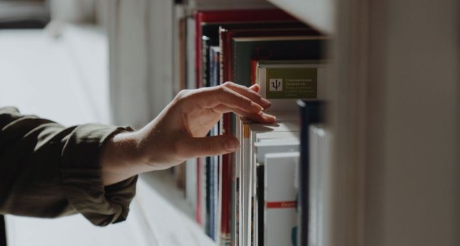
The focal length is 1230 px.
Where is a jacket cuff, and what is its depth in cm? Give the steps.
Pixel: (91, 176)
Opposite edges: (79, 126), (108, 223)
Size in the image = √((108 − 79)² + (223 − 126)²) = 101 px
Real size ≈ 13.5 cm
Distance = focal length × real size ÷ size in the image = 1230 × 13.5 ÷ 101 = 164.4 cm
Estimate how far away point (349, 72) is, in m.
1.09
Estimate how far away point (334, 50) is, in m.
1.10
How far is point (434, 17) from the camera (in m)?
1.07
